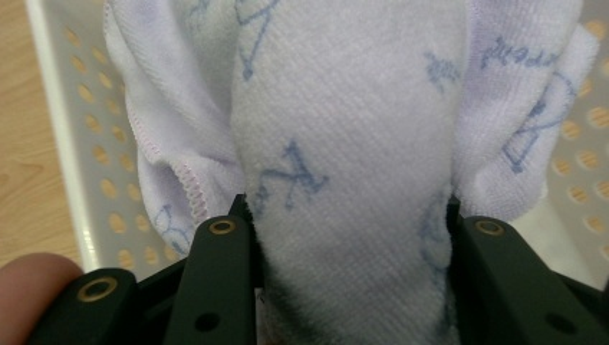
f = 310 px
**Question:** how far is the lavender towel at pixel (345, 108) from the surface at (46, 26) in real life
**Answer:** 14.6 centimeters

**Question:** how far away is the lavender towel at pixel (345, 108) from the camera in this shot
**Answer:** 6.1 centimeters

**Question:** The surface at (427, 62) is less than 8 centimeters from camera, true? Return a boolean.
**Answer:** True

